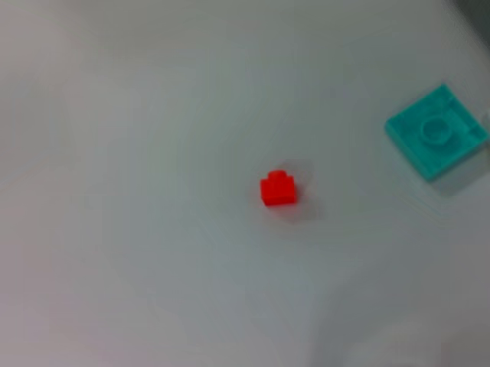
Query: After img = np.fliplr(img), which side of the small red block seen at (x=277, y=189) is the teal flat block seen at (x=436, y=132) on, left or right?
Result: Left
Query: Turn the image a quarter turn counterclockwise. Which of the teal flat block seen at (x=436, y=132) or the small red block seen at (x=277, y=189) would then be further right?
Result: The small red block
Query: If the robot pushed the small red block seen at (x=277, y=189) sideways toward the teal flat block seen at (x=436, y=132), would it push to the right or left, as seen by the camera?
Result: Right
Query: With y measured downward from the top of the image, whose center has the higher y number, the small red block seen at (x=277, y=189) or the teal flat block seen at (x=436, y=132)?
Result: The small red block
